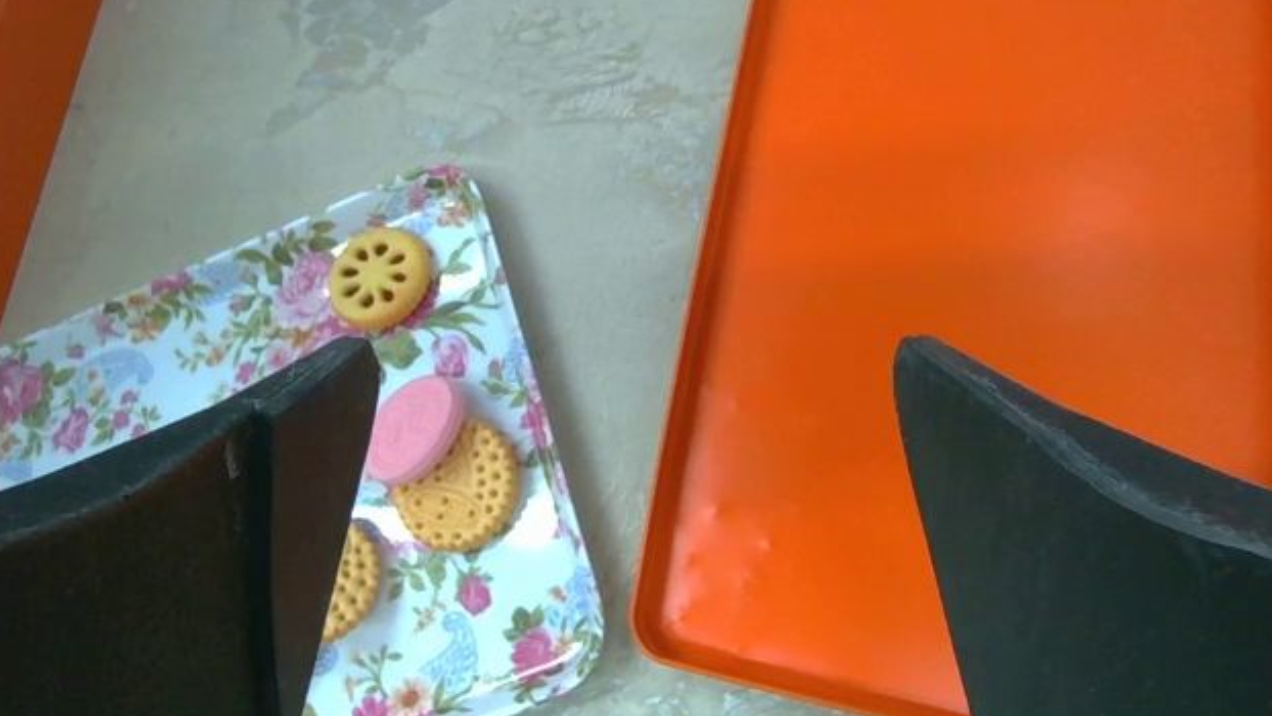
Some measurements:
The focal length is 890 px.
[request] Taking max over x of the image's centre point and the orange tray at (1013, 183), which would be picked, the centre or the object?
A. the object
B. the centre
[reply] A
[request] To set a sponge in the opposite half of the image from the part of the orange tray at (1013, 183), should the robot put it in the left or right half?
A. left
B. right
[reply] A
